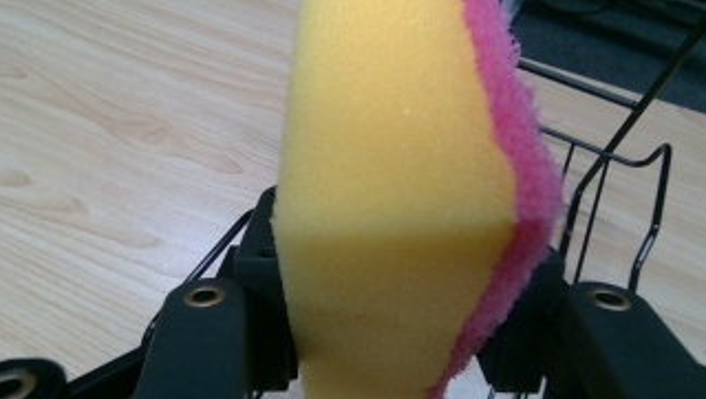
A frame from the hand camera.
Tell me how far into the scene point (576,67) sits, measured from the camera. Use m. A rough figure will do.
1.41
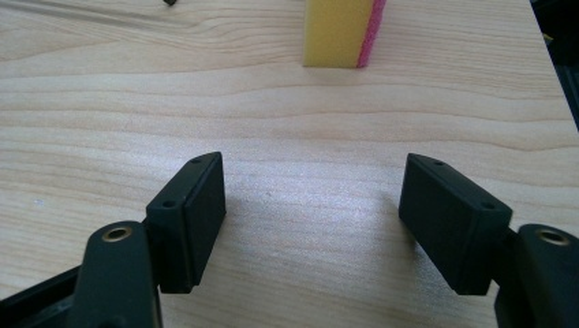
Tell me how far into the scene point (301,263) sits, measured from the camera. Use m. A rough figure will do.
0.10
